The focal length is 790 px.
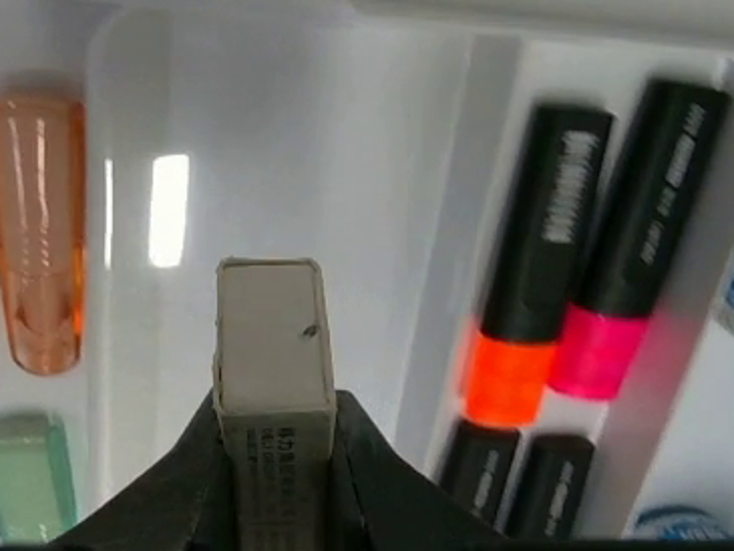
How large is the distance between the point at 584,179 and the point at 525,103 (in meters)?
0.028

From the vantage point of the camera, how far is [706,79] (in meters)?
0.244

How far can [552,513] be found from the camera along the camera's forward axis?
29.6 cm

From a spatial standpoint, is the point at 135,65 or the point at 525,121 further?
the point at 525,121

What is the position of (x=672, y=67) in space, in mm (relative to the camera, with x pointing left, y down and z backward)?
(-89, -61, -240)

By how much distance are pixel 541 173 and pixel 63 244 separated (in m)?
0.137

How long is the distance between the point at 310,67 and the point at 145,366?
0.106 meters

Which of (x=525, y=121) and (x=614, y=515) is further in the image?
(x=614, y=515)

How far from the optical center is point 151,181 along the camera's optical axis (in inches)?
8.70

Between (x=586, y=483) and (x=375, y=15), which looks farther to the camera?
(x=586, y=483)

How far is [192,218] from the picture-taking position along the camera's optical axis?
22.8 cm

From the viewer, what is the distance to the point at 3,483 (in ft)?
0.793

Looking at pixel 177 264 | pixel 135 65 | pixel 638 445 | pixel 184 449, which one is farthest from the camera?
pixel 638 445

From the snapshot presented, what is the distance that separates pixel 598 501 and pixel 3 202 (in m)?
0.228

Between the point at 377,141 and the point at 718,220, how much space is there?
10.5 cm

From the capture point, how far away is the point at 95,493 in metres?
0.263

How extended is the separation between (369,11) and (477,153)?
0.053 metres

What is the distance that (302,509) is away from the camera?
0.118m

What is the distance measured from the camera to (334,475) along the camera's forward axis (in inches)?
4.02

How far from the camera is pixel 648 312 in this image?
0.855 ft

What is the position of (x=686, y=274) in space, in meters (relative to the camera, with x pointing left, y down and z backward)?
(-0.099, 0.000, -0.255)

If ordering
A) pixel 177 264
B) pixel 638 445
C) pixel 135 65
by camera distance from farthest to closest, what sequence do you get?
pixel 638 445 > pixel 177 264 > pixel 135 65

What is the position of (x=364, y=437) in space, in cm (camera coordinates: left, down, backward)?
(0.0, 2.3, -11.5)
